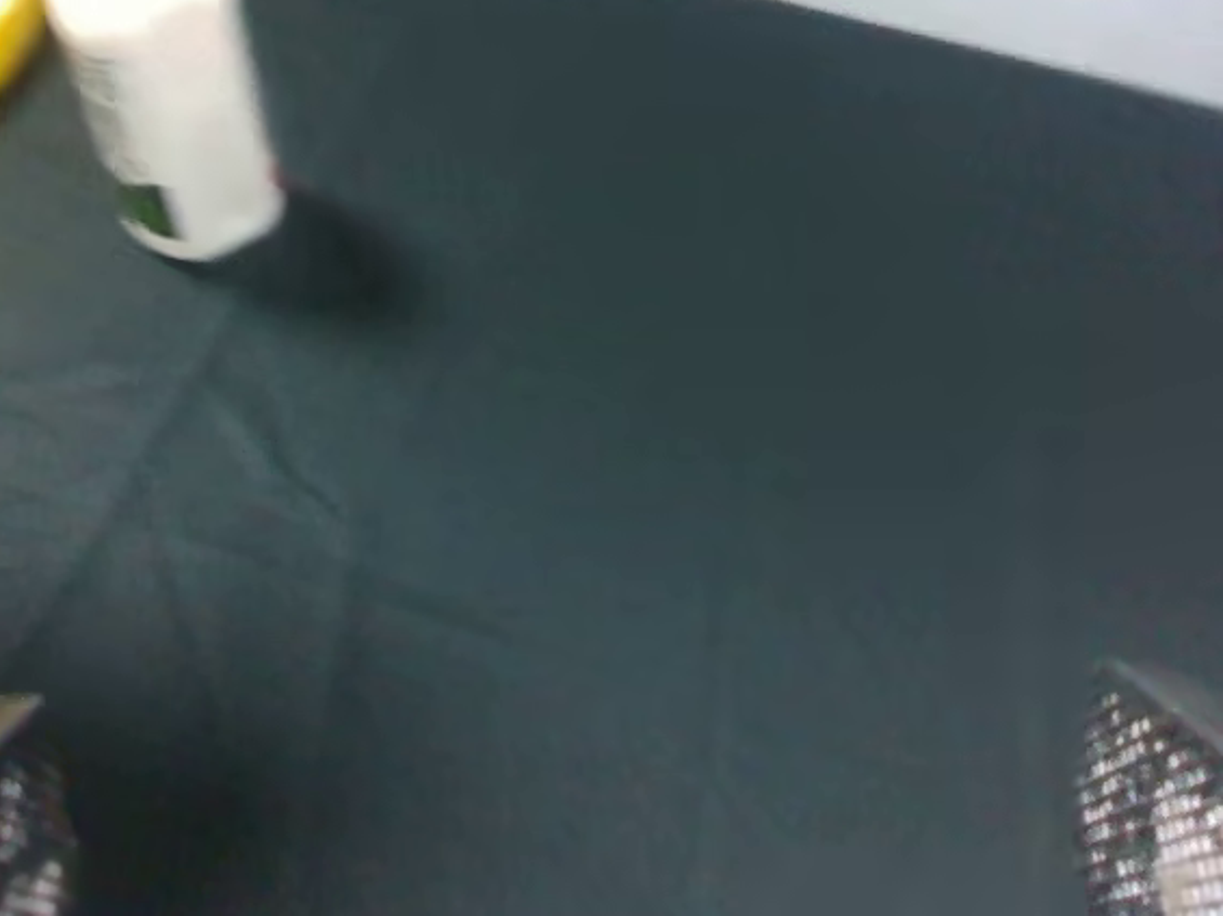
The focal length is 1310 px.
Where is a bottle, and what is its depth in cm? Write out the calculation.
Location: (143, 1)
Endpoints: (74, 79), (245, 41)
Size in pixels = sqrt((245 - 74)^2 + (79 - 41)^2) = 175 px
True size ≈ 5.6 cm
Distance from the camera = focal length * true size / size in pixels = 1310 * 5.6 / 175 = 41.9 cm
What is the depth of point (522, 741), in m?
0.40
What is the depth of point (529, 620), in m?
0.42
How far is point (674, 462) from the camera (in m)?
0.46
